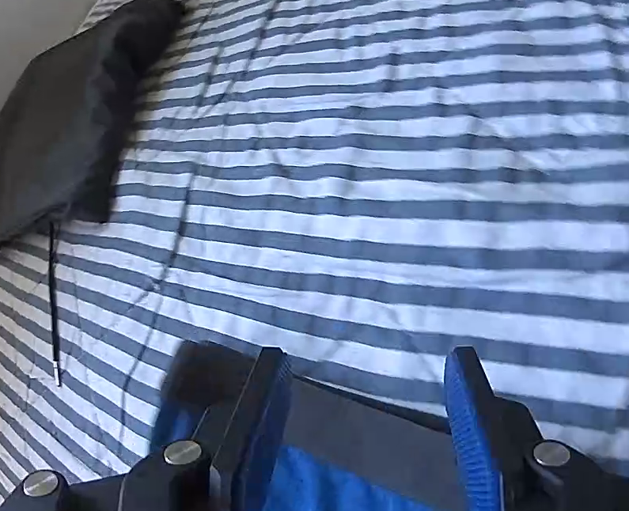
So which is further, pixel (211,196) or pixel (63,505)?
Pixel (211,196)
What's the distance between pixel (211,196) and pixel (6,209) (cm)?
25.4 cm
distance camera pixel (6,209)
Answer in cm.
40.4 cm
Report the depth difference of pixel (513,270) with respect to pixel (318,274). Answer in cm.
-4.9 cm
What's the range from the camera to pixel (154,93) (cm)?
39.7 cm
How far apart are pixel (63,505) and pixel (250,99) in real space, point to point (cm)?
30.1 cm
